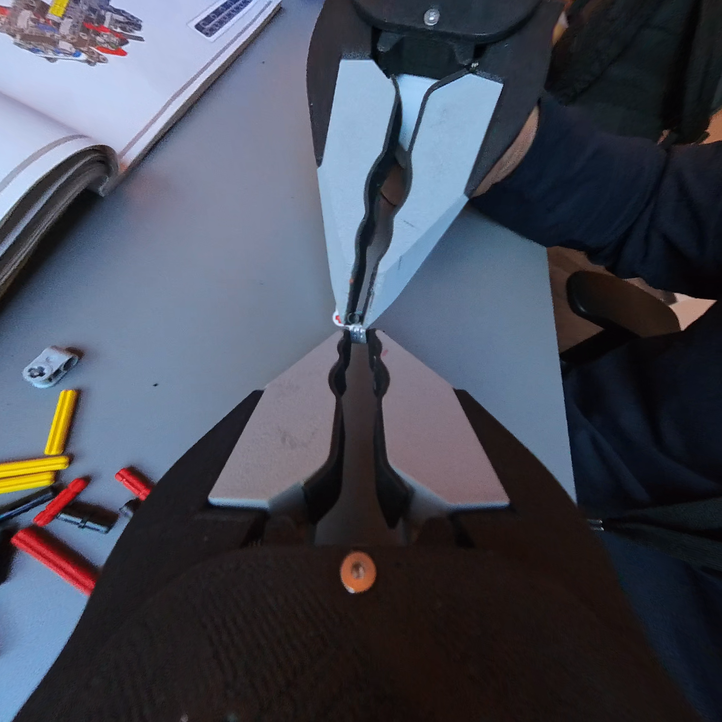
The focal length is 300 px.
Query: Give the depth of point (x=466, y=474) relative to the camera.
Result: approximately 7.0 centimetres
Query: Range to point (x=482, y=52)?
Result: approximately 11.5 centimetres
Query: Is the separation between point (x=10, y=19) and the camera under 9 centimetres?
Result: no
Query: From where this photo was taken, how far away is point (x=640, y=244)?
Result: approximately 27.3 centimetres
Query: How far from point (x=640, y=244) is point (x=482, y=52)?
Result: approximately 25.9 centimetres
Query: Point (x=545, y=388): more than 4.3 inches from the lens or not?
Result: yes
